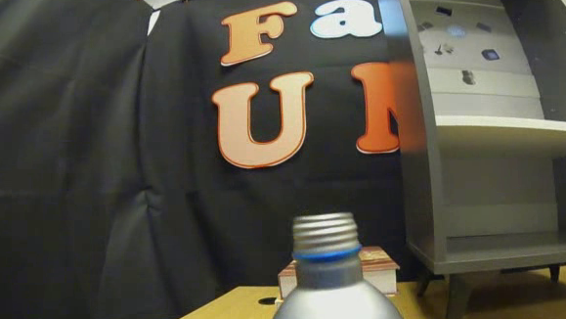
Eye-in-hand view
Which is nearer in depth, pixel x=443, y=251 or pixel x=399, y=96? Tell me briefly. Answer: pixel x=443, y=251
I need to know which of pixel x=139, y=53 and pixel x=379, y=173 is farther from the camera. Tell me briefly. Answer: Pixel x=139, y=53, it's more distant.
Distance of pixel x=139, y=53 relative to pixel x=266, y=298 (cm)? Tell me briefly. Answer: I'd say 96.8 cm.
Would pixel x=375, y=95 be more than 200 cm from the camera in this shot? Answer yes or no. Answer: no
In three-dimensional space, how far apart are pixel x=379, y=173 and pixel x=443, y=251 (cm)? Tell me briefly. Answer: It comes to 42.0 cm.
